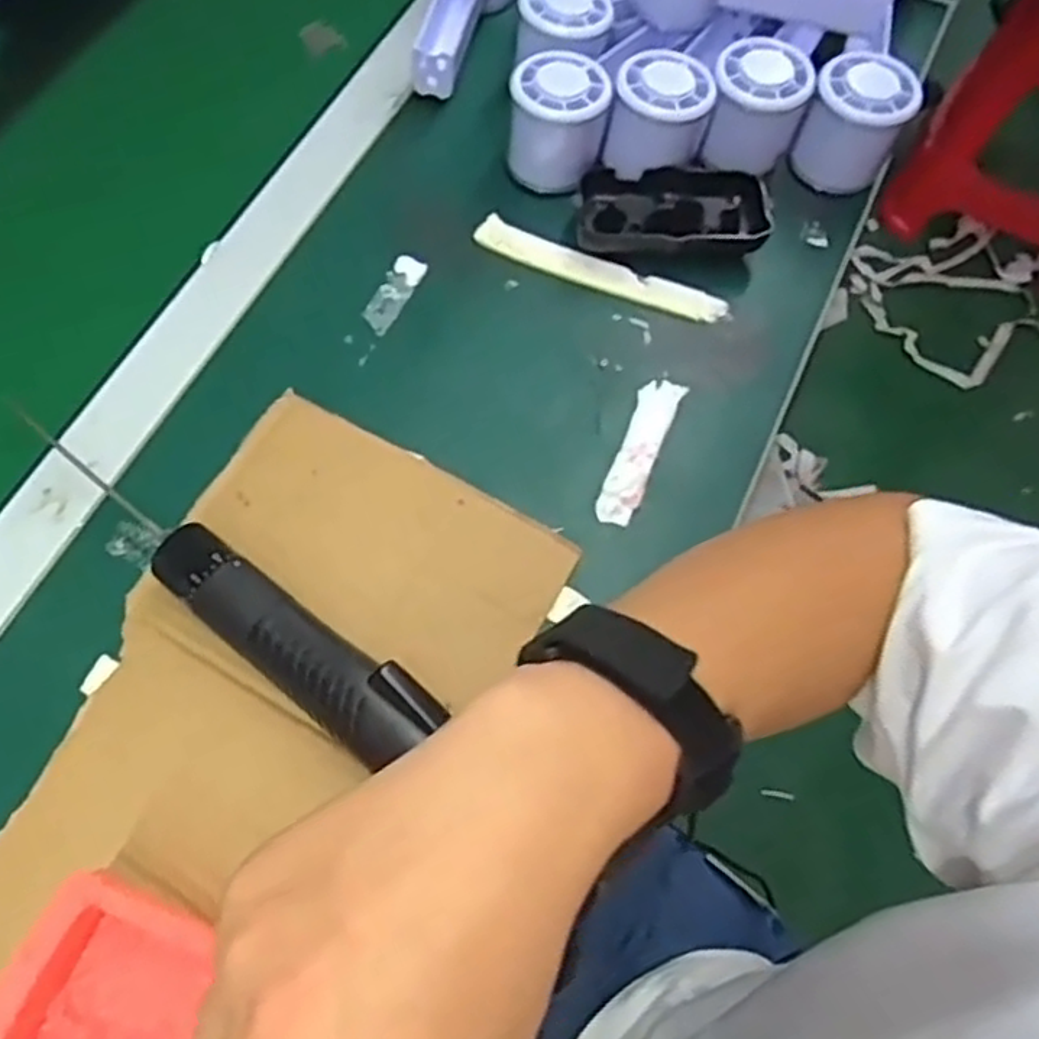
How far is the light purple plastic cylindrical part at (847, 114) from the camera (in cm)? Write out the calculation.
Endpoints: (892, 57), (808, 187)
True span ≈ 9.5 cm
Span in pixels = √((892 − 808)² + (187 − 57)²) = 155 px
Focal length ≈ 880 px
Depth = focal length × true span / span in pixels = 880 × 9.5 / 155 = 53.9 cm
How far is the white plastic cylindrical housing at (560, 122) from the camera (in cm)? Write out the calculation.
Endpoints: (559, 50), (559, 195)
True span ≈ 8.7 cm
Span in pixels = 195 − 50 = 145 px
Depth = focal length × true span / span in pixels = 880 × 8.7 / 145 = 52.8 cm
